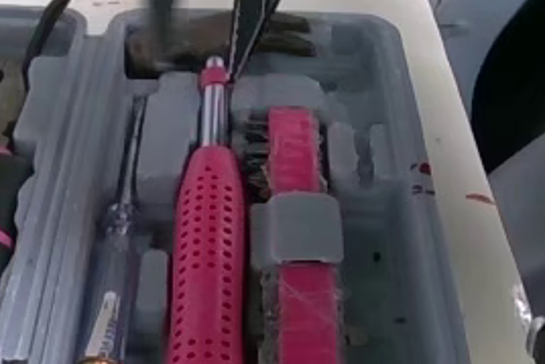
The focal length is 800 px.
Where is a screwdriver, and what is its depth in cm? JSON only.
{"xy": [204, 358], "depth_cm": 21.6}
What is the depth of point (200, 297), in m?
0.23
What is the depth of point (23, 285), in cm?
22.9
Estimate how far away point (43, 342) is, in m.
0.22
